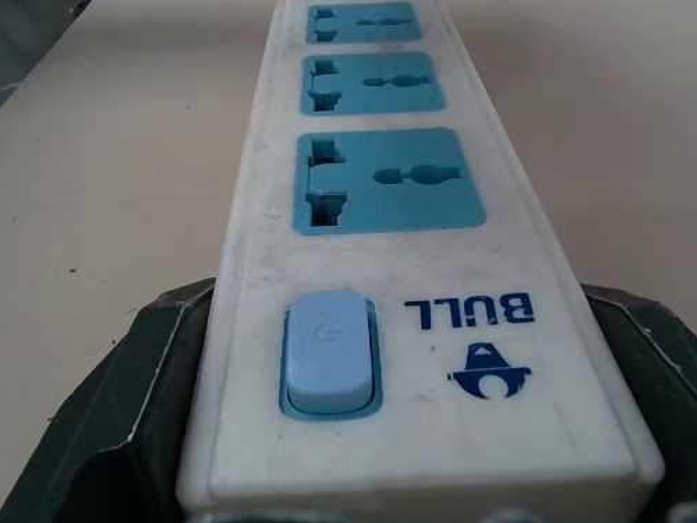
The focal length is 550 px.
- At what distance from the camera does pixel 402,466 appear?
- 6.1 cm
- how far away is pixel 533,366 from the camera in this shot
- 6.9 cm
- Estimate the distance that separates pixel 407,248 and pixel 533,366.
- 2.5 cm
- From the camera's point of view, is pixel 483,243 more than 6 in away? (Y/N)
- N
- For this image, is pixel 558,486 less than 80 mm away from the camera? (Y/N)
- Y
